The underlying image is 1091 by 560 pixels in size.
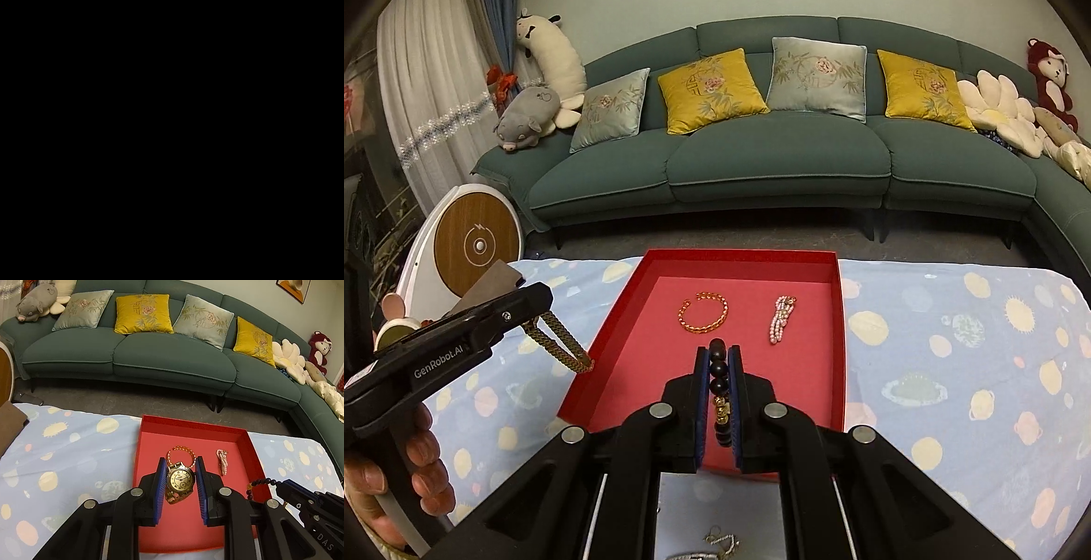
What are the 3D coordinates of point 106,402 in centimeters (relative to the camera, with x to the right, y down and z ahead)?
(-42.0, -11.2, 93.8)

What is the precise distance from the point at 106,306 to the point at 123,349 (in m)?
0.605

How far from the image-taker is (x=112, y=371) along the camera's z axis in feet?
2.534

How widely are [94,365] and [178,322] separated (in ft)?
2.276

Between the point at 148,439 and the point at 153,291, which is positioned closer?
the point at 148,439

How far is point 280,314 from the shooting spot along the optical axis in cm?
112.5

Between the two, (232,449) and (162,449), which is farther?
(232,449)

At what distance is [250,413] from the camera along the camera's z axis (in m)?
1.191

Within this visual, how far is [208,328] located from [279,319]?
105.0 cm

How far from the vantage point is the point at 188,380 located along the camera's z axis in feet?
2.687

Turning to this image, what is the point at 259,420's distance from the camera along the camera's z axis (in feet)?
3.801

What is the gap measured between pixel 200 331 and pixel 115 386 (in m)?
0.735

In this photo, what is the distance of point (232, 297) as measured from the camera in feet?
3.422

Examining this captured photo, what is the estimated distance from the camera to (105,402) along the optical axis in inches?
36.70

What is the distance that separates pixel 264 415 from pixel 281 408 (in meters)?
0.233

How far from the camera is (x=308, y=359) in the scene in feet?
4.271

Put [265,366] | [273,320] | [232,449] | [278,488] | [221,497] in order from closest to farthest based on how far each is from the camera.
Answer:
[221,497]
[278,488]
[232,449]
[265,366]
[273,320]

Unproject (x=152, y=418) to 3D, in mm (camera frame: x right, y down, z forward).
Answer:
(-38, -2, 304)

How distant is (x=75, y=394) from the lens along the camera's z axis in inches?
36.65

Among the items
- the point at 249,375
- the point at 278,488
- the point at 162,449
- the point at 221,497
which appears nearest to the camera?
the point at 221,497

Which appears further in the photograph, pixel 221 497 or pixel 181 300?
pixel 181 300

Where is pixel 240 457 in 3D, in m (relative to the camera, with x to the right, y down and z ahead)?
(0.158, 0.086, 0.332)

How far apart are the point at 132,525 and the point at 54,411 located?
382 millimetres
